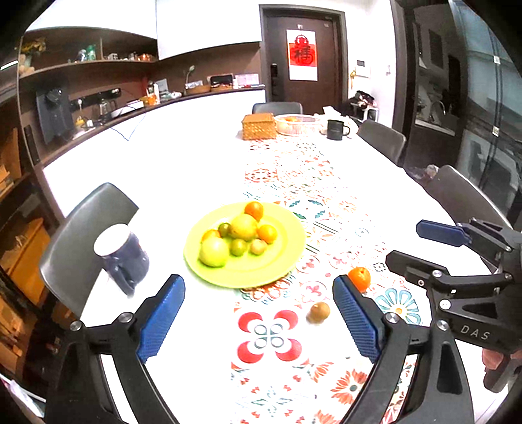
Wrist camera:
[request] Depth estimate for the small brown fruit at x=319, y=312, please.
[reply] 23.1 cm
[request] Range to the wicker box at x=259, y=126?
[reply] 85.7 cm
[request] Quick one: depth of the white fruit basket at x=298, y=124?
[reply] 86.2 cm
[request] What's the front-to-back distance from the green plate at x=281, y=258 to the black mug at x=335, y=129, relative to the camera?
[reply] 51.1 cm
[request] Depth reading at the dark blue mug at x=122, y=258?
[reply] 26.3 cm
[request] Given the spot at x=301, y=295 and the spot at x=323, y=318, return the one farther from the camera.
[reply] The spot at x=301, y=295
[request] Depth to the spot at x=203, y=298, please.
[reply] 28.3 cm
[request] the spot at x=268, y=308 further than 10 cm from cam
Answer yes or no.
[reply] Yes
